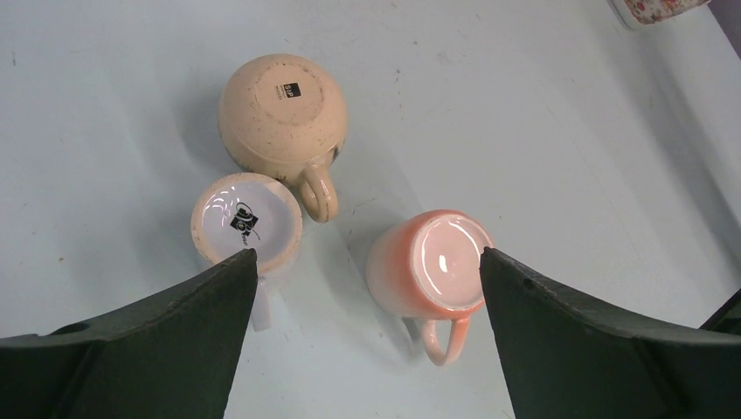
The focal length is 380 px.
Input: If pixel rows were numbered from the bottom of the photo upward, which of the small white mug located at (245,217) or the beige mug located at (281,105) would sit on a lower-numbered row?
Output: the small white mug
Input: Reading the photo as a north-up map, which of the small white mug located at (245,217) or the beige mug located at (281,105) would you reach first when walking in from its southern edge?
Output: the small white mug
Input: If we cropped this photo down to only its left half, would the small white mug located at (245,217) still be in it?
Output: yes
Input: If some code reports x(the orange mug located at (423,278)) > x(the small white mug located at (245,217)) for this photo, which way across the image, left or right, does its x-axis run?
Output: right
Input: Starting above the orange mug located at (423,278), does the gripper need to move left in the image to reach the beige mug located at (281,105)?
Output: yes
